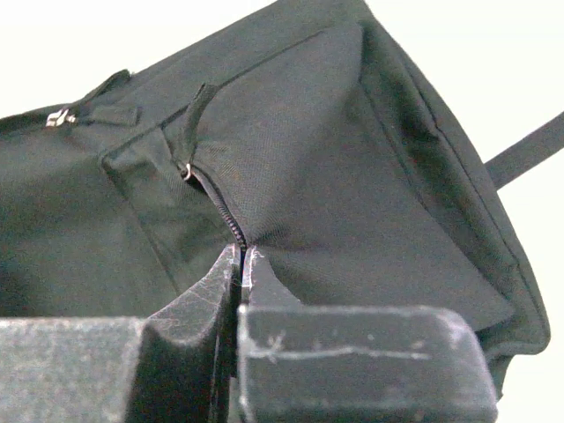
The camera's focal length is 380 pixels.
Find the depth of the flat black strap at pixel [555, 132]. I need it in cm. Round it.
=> 34
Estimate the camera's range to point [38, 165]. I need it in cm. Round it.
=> 28
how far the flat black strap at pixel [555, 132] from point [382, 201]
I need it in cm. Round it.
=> 19
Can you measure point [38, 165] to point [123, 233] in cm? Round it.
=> 8
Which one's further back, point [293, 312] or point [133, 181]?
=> point [133, 181]
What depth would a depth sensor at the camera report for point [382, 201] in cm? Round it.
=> 28
